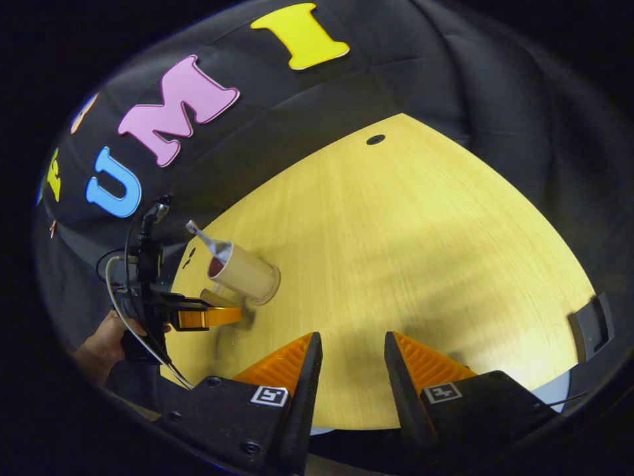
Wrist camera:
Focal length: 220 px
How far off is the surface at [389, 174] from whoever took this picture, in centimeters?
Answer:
Roughly 36.3 centimeters from the viewpoint.
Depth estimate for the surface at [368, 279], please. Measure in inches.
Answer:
Depth: 10.4 inches.
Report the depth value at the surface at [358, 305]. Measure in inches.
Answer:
It's 9.8 inches away.
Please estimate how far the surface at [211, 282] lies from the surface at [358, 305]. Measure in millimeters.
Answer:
About 454 millimeters, straight-line.
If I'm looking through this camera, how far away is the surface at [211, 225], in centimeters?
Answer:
That's 82.0 centimeters.
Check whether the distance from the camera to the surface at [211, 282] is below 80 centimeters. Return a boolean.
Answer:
true
